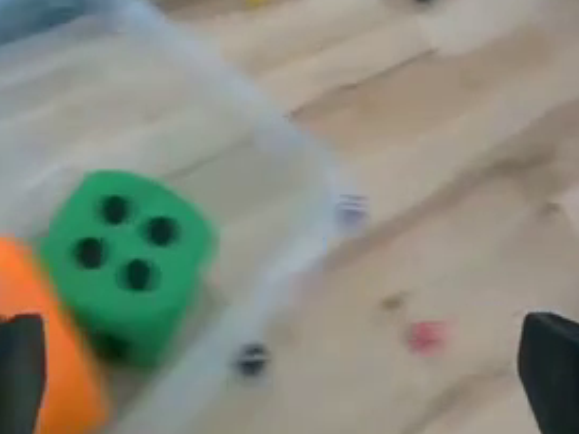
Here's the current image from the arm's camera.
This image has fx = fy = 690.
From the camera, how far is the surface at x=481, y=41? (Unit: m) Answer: That's 0.560 m.
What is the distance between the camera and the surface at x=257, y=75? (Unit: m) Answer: The surface at x=257, y=75 sits about 0.491 m away.
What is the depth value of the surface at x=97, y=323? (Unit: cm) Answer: Roughly 31.6 cm from the viewpoint.
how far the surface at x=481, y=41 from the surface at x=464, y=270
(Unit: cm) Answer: Roughly 19.8 cm.
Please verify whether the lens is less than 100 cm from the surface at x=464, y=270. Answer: yes
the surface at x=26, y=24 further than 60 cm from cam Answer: no
